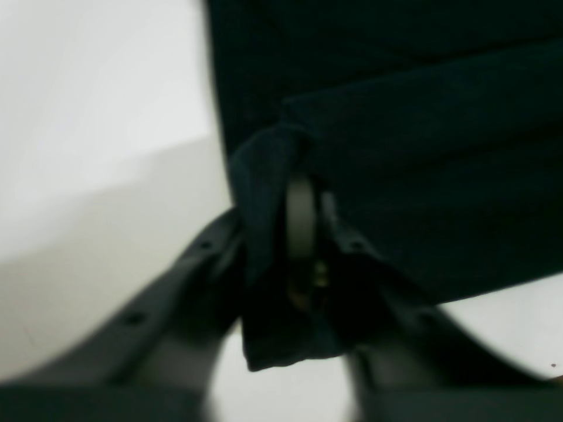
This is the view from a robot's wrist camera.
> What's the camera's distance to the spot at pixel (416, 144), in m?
approximately 0.151m
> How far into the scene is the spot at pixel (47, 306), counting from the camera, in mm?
approximately 199mm
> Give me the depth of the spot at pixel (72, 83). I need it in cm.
approximately 17.3cm
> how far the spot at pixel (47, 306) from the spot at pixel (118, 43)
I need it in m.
approximately 0.162m
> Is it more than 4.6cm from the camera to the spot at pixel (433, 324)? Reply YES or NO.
YES
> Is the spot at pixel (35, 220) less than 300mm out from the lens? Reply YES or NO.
YES
